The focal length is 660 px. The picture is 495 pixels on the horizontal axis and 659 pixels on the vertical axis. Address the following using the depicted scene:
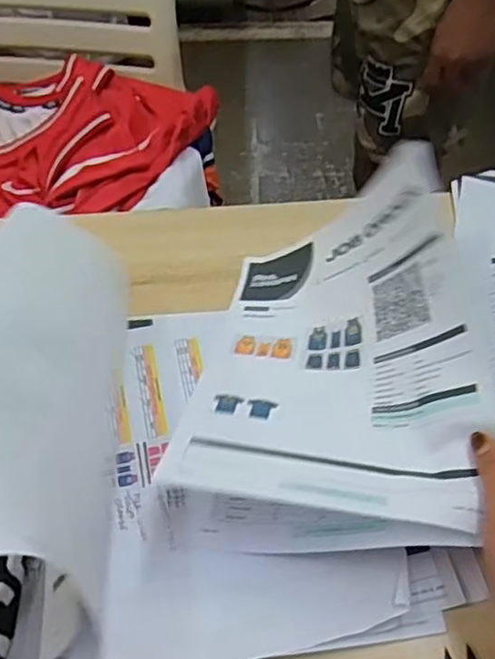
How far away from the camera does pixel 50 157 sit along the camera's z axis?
0.863 metres

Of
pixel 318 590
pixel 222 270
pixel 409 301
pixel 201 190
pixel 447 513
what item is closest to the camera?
pixel 447 513

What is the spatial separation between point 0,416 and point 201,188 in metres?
0.554

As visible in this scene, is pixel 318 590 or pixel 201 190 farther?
pixel 201 190

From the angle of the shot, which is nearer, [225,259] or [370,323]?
[370,323]

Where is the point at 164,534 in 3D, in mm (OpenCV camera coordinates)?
(-56, 138, 437)

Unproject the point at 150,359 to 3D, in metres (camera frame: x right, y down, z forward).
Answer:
(-0.078, 0.025, 0.538)

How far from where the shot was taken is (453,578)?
0.408 metres

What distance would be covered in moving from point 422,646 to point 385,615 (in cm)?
3.1

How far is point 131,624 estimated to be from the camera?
39.2cm

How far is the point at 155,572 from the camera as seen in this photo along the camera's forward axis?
16.44 inches

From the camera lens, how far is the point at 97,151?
0.848m

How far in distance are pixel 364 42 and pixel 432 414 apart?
778mm

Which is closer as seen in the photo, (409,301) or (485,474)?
(485,474)

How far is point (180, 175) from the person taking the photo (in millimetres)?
810

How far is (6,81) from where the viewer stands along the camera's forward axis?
1024 millimetres

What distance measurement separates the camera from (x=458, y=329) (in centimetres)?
43.1

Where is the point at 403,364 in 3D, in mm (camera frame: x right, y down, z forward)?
(110, 25, 459)

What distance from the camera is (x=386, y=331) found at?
1.580ft

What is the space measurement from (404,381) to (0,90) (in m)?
0.801

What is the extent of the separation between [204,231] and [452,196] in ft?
0.819

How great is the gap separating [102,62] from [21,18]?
0.142 m

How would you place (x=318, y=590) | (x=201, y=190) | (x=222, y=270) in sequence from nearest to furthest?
(x=318, y=590) → (x=222, y=270) → (x=201, y=190)
